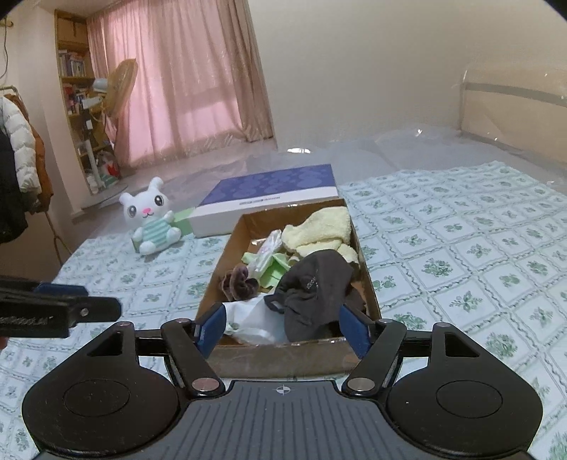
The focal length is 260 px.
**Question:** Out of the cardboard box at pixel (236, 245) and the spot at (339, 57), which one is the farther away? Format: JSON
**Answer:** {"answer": "spot at (339, 57)"}

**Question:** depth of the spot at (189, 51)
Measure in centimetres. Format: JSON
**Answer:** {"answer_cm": 161.3}

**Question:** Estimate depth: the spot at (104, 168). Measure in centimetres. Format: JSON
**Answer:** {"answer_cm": 177.2}

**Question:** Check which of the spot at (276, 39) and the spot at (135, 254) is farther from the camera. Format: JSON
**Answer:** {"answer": "spot at (276, 39)"}

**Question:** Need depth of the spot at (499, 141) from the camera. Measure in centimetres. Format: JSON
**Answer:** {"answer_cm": 99.8}

